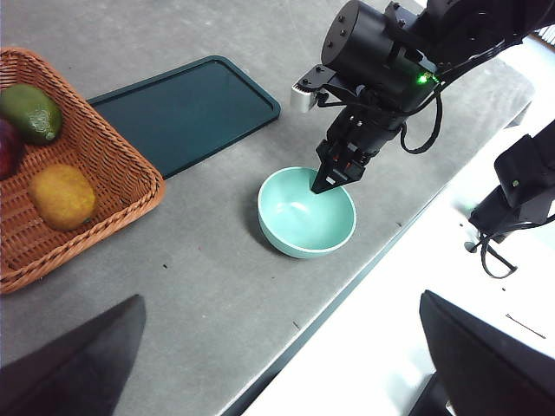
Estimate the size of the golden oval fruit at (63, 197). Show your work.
True span ≈ 6.8 cm
Edges: (45, 168), (81, 225)
Span in pixels = √((81 − 45)² + (225 − 168)²) = 67 px
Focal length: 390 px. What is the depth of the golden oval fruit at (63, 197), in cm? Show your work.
Distance = focal length × true span ÷ span in pixels = 390 × 6.8 ÷ 67 = 39.6 cm
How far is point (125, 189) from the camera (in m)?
0.448
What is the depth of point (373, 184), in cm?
58.7
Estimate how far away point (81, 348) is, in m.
0.090
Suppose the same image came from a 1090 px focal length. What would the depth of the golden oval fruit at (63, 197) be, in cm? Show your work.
Distance = focal length × true span ÷ span in pixels = 1090 × 6.8 ÷ 67 = 110.6 cm
